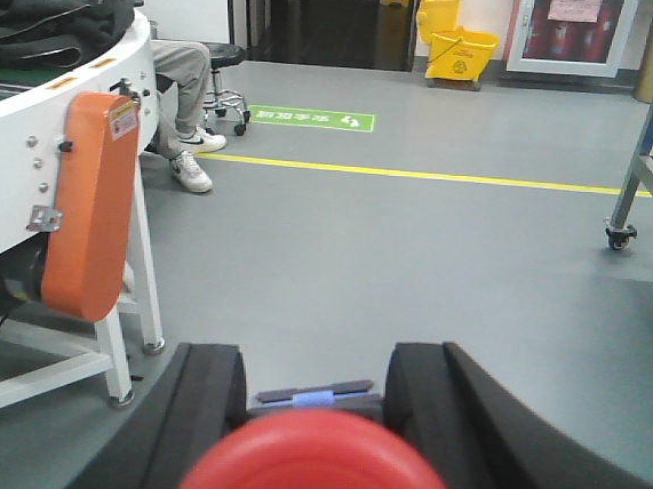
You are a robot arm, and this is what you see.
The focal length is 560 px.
Using depth, how far is the spot @ (312, 471) from point (581, 168)? Reply in plain English.
The direct distance between the spot @ (312, 471) and point (581, 168) works out to 3.015m.
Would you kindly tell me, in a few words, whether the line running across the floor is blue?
No, it's yellow.
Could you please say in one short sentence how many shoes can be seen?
There are two shoes in view.
The white conveyor @ (9, 184) — depth? Reply in plain English.
Seen from the camera, the white conveyor @ (9, 184) lies at a depth of 0.955m.
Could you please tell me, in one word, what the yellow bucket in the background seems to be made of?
Plastic
